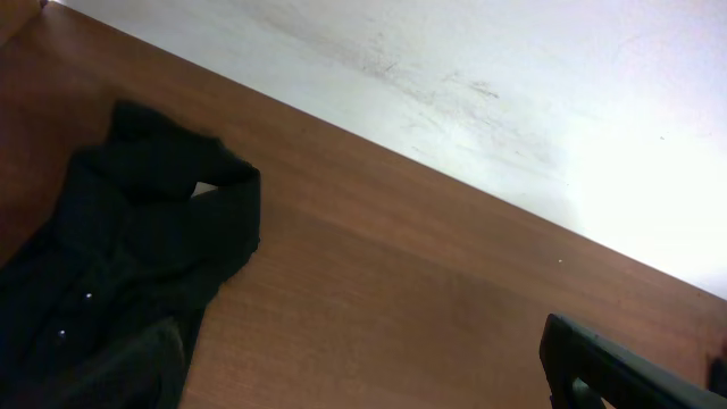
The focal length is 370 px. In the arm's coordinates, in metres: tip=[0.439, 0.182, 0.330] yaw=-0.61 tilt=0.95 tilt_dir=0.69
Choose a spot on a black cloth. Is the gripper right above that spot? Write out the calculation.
Black cloth: at (125, 265)
Where the gripper would land: (246, 367)
Offset right in the picture ≈ -0.122 m
Offset up in the picture ≈ 0.081 m
Picture right, in the arm's axes = (cos(yaw), sin(yaw)) = (cos(-0.61), sin(-0.61)) = (0.820, -0.573)
Picture up, in the arm's axes = (-sin(yaw), cos(yaw)) = (0.573, 0.820)
Move = offset right × picture right + offset up × picture up = -0.122 × (0.820, -0.573) + 0.081 × (0.573, 0.820) = (-0.054, 0.136) m
Goal = tip + move = (0.439, 0.182) + (-0.054, 0.136) = (0.385, 0.318) m
Distance to move = √((-0.054)² + 0.136²) = 0.146 m
Lined up (within 0.02 m)? 0.146 ≥ 0.02, so no
